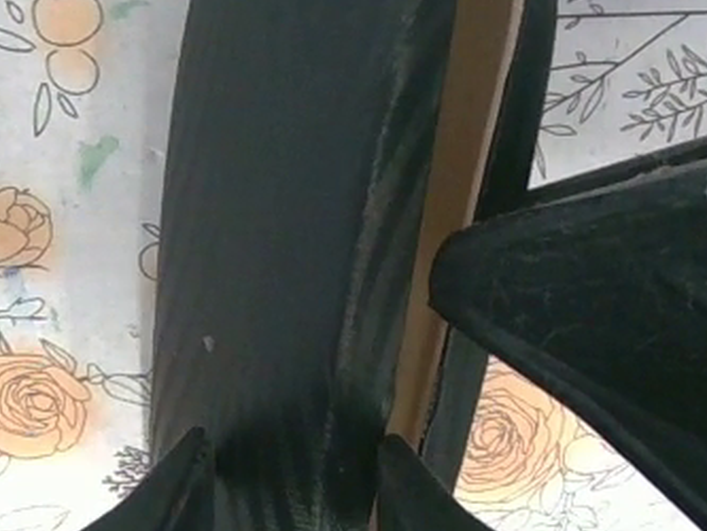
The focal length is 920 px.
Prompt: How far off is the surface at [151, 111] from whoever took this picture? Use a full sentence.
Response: Measured from the camera, the surface at [151, 111] is 17.9 centimeters away.

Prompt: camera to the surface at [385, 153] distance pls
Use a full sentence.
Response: Relative to the camera, the surface at [385, 153] sits at a depth of 12.0 centimeters.

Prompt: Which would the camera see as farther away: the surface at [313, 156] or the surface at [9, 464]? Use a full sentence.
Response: Ranking the surface at [313, 156] and the surface at [9, 464] by depth, the farther comes out as the surface at [9, 464].

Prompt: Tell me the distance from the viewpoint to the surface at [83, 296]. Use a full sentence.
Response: Along the camera's viewing axis, the surface at [83, 296] is 18.9 centimeters out.

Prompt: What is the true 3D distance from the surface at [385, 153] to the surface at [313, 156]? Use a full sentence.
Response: Taking depth into account, the surface at [385, 153] and the surface at [313, 156] are 1.4 centimeters apart.

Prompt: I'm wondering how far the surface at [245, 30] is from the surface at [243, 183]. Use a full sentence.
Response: Measured in 3D, the distance from the surface at [243, 183] to the surface at [245, 30] is 2.3 centimeters.

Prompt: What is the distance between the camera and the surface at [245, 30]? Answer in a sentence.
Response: The camera's distance to the surface at [245, 30] comes out to 14.3 centimeters.

